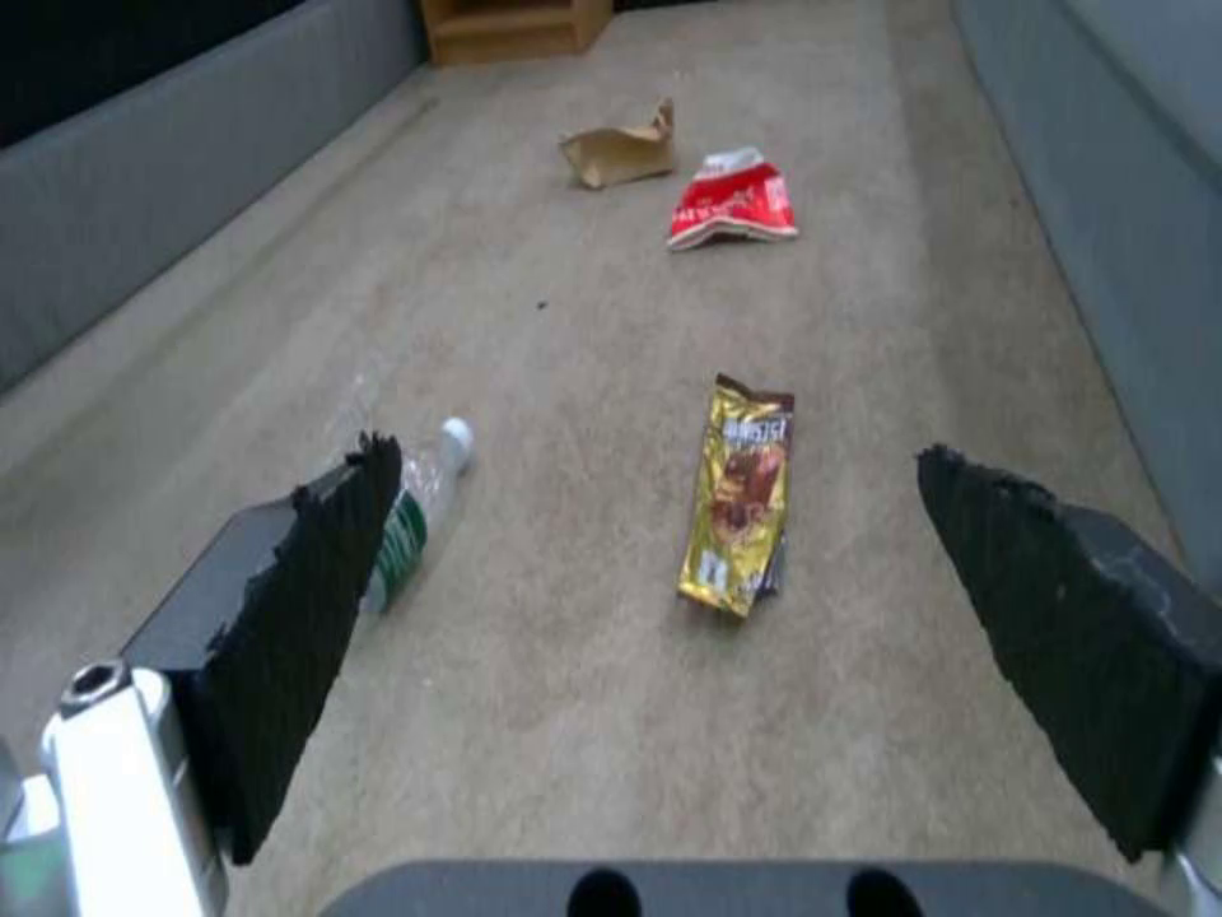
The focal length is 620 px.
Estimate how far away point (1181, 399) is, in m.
0.427
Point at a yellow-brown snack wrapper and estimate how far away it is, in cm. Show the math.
Position in the image: (742, 493)
Edge pixels: (696, 489), (787, 506)
Size in the image = √((787 - 696)² + (506 - 489)²) = 93 px
Real size ≈ 7.3 cm
Depth = focal length × real size / size in the image = 620 × 7.3 / 93 = 48.7 cm
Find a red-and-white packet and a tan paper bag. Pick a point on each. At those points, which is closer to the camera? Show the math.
Red-and-white packet: at (735, 203), depth ≈ 80.3 cm
Tan paper bag: at (620, 152), depth ≈ 93.4 cm
Compare the depths: 80.3 < 93.4
Closer to the camera: red-and-white packet
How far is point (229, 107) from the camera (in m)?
1.058
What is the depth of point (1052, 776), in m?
0.352
